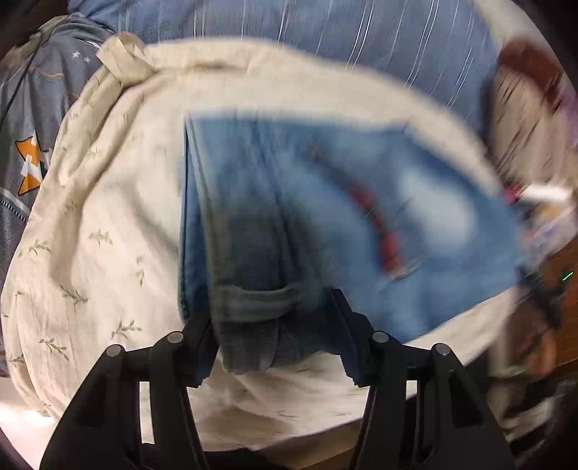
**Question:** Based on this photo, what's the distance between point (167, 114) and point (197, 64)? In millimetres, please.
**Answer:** 143 mm

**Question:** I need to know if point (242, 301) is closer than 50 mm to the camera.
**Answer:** No

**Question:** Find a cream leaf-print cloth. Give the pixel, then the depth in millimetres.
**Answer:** (101, 253), 133 mm

